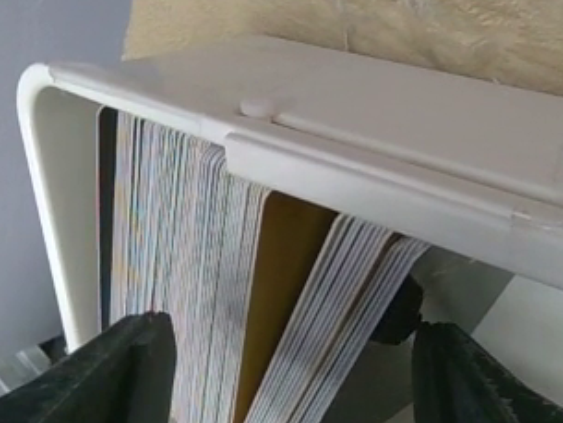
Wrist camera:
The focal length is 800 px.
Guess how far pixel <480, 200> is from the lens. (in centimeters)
10.5

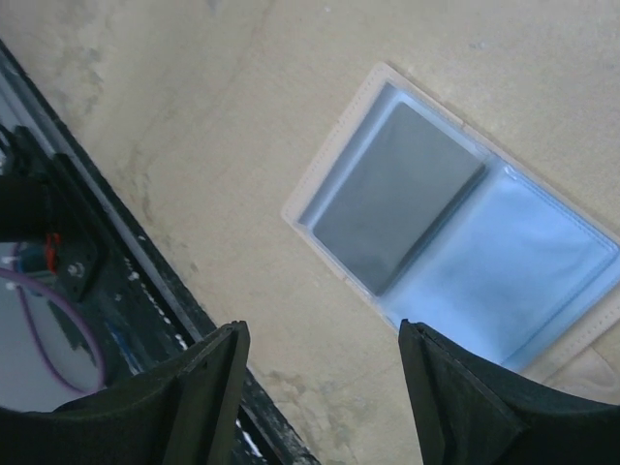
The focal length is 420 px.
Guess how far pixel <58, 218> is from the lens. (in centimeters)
40.1

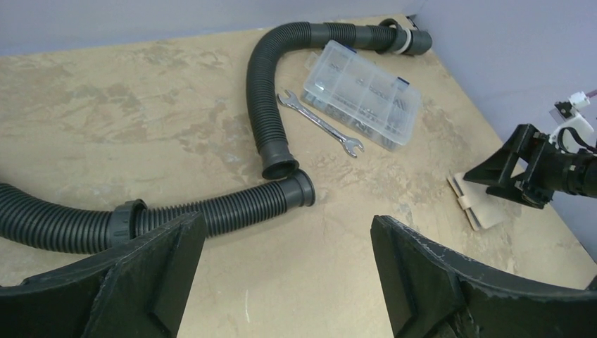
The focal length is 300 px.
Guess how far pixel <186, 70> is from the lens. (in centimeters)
47.9

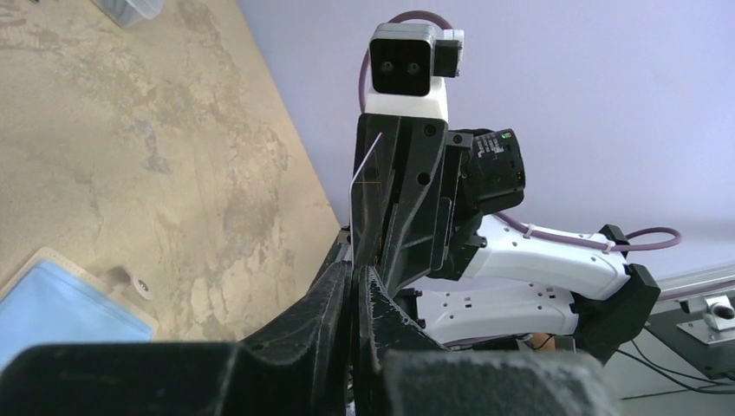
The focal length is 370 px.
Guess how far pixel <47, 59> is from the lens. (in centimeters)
28.9

